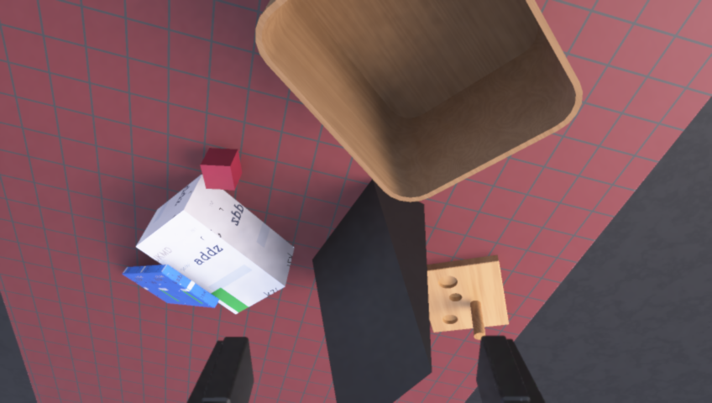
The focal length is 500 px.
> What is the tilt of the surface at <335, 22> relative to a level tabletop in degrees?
0 degrees
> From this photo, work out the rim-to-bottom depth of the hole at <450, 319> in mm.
4 millimetres
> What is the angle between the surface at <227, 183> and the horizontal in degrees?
0 degrees
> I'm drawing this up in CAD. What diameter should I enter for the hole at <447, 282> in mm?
19 millimetres
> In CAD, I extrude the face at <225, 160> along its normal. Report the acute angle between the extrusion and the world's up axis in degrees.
90 degrees
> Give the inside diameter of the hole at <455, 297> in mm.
13 millimetres
